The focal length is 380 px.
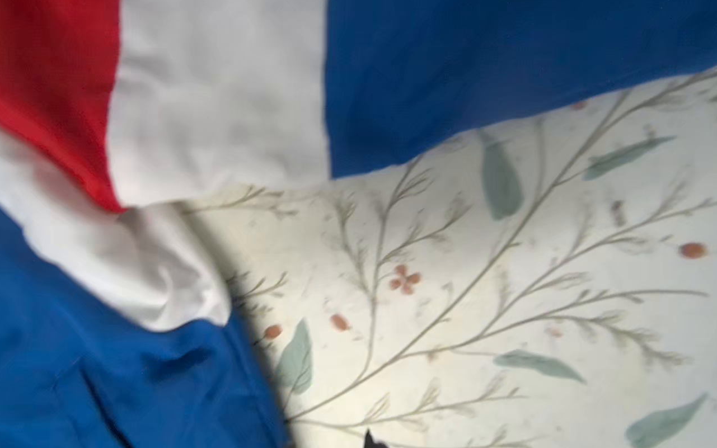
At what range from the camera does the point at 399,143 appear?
13.2cm

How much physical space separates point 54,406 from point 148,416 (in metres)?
0.05

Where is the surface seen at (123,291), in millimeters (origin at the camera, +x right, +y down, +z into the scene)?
(-94, 26, 144)

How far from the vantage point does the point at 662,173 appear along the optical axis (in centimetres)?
14.0

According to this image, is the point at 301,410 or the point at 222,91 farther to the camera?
the point at 301,410

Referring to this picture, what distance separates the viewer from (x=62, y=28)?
0.454ft

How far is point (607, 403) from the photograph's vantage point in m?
0.15

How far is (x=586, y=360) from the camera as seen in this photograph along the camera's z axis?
14.8cm

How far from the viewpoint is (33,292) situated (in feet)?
0.49

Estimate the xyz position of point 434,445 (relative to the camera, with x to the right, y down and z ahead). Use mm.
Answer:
(32, 90, 158)

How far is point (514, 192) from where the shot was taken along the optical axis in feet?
0.48

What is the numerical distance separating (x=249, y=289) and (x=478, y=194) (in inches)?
4.01

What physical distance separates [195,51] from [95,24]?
0.04 m

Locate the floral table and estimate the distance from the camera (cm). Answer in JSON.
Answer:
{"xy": [573, 300], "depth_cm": 14.7}

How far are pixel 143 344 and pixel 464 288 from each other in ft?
0.44

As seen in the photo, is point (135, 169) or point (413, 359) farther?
point (413, 359)

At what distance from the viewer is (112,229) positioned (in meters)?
0.14
